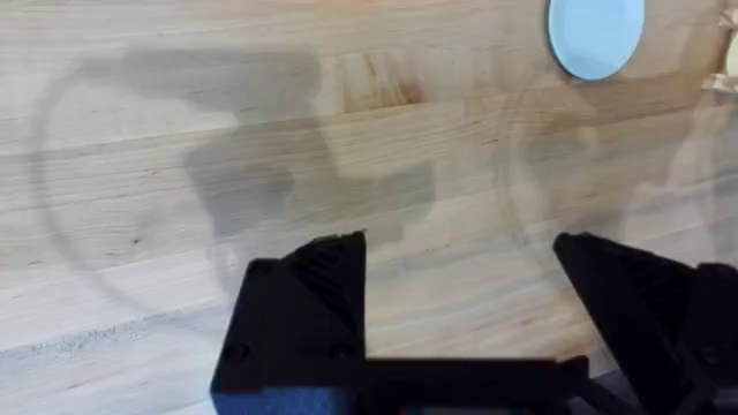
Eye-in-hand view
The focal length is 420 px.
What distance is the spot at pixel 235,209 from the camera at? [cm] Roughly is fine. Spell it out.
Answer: Thirty-four centimetres
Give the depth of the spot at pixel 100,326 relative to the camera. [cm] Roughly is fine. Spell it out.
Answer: Thirty-three centimetres
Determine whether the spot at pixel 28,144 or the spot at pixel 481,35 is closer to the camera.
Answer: The spot at pixel 28,144
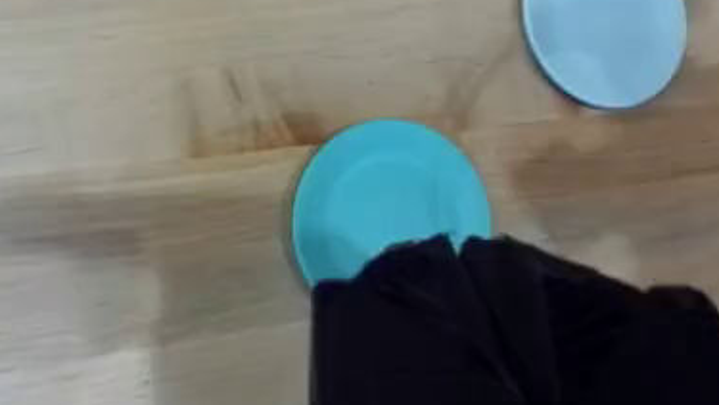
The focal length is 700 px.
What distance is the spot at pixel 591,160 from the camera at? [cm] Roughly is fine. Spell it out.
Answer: Forty-four centimetres
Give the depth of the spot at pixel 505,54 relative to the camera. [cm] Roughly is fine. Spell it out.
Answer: Forty-two centimetres
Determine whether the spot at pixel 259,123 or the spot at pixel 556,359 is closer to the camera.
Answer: The spot at pixel 556,359
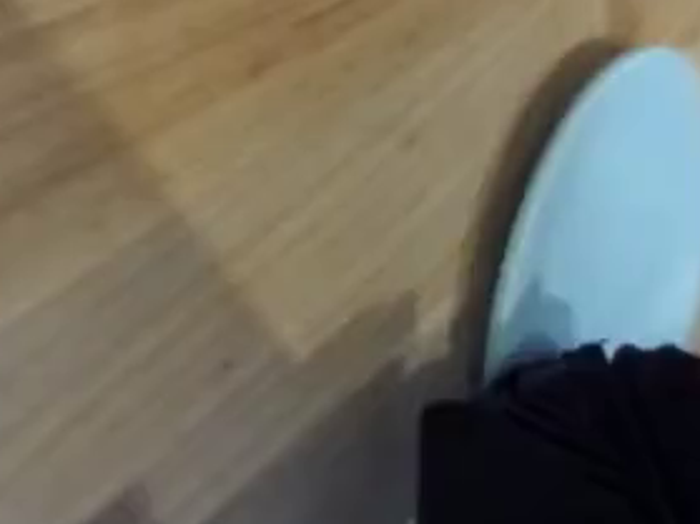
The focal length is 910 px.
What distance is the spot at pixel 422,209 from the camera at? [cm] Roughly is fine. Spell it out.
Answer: Sixteen centimetres
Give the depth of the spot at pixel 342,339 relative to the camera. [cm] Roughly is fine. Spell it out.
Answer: Fifteen centimetres
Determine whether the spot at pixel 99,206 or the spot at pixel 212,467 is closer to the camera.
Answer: The spot at pixel 99,206
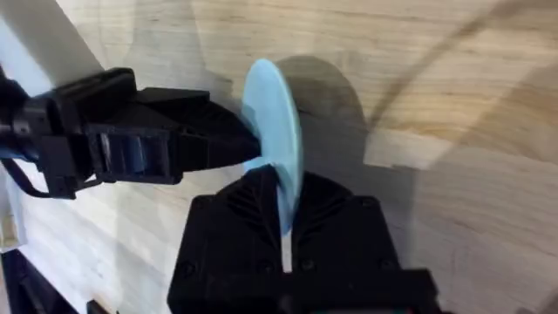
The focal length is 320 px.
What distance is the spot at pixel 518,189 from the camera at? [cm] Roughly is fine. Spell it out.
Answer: Sixteen centimetres
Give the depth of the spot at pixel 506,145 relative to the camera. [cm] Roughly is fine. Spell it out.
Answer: Sixteen centimetres
